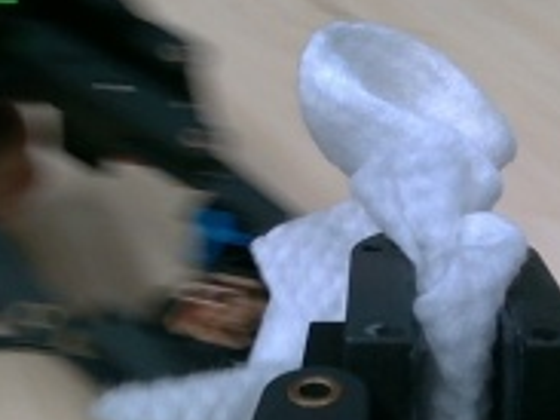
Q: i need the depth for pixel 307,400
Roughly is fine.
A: Roughly 66 mm.
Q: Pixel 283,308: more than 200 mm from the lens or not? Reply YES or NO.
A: NO
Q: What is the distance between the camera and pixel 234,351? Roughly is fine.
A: 137 mm, roughly.
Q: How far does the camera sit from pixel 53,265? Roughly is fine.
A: 241 mm or so.
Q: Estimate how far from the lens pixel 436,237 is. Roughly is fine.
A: Around 88 mm.
